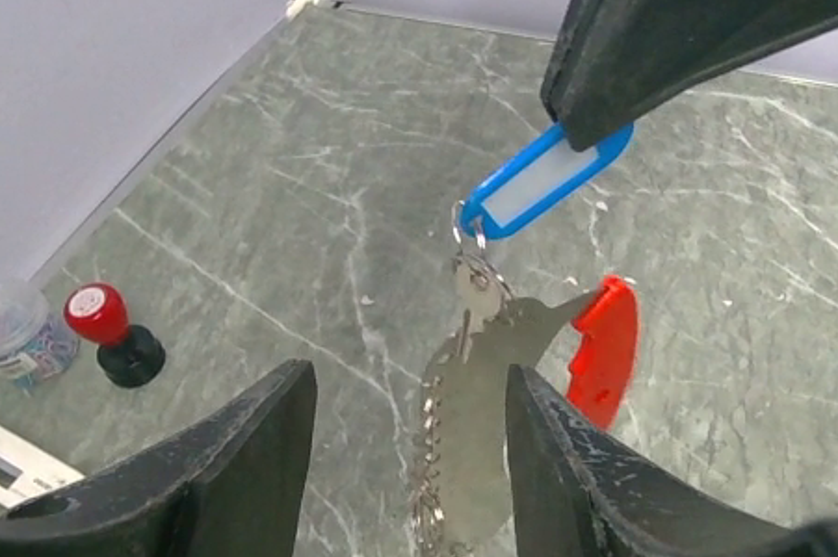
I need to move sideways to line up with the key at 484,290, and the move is 0.010 meters right.
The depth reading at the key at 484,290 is 0.183 meters.
